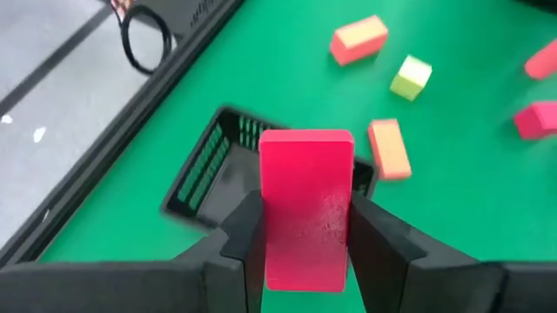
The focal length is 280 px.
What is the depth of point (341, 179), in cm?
9.4
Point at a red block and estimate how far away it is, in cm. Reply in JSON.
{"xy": [540, 66], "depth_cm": 33.8}
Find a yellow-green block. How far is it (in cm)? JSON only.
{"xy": [414, 73], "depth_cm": 30.6}
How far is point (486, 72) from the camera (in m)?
0.34
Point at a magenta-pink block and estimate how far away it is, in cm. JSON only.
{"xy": [536, 117], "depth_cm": 30.4}
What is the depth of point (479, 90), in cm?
33.4
